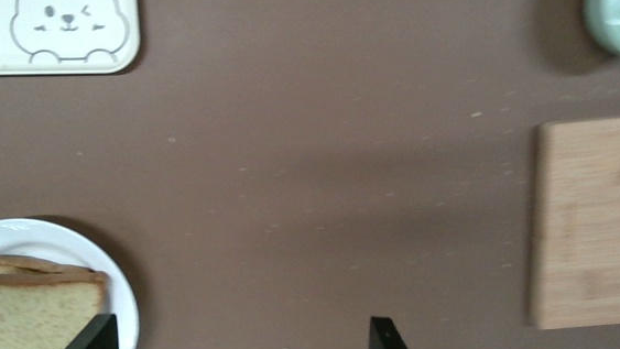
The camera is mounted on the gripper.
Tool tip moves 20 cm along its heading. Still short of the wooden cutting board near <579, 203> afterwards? Yes
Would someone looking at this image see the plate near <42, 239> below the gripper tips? No
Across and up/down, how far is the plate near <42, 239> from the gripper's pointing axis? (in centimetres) 23.4 cm to the left; 4.4 cm down
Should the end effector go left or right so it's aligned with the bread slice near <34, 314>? Left
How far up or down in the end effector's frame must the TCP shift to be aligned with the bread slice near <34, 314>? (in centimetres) 11.6 cm down
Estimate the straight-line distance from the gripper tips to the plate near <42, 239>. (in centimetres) 37.0 cm
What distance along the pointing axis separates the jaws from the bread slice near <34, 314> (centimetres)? 25.9 cm
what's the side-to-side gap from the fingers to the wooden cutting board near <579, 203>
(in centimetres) 34.0 cm to the right
